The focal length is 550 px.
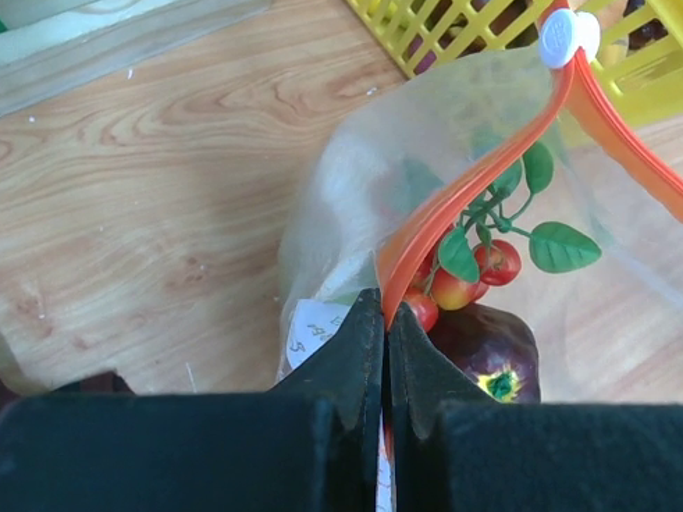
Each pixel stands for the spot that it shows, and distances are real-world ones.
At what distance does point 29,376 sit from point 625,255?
0.44 metres

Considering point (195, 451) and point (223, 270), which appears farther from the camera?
point (223, 270)

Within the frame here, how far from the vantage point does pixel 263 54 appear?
15.21 inches

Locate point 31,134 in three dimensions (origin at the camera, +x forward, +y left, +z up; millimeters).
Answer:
(341, 187, 74)

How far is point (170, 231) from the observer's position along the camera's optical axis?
353 millimetres

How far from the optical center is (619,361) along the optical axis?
1.387ft

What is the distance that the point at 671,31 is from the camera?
0.646ft

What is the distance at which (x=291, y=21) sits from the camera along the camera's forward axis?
395mm

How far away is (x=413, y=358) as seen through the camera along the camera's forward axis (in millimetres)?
98

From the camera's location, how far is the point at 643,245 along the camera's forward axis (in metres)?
0.45

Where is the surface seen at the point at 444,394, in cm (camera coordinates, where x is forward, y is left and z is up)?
(8.1, -1.6, -2.1)

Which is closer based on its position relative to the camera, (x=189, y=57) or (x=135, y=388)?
(x=135, y=388)

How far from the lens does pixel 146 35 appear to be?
1.117 feet

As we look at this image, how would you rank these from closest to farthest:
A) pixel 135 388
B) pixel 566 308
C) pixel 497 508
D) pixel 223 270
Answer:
1. pixel 497 508
2. pixel 135 388
3. pixel 223 270
4. pixel 566 308

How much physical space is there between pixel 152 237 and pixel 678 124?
46.9cm

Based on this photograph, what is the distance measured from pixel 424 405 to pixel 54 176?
1.081 ft

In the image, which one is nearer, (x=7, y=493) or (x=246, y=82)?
(x=7, y=493)

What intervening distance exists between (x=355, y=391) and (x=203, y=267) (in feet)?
0.94

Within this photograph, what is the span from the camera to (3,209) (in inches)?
13.03

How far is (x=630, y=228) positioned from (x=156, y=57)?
39.5cm

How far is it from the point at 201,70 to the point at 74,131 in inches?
3.51

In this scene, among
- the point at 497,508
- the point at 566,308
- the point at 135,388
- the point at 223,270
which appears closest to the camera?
the point at 497,508

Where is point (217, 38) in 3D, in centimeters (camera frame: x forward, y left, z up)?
(37.9, 8.6, 15.1)
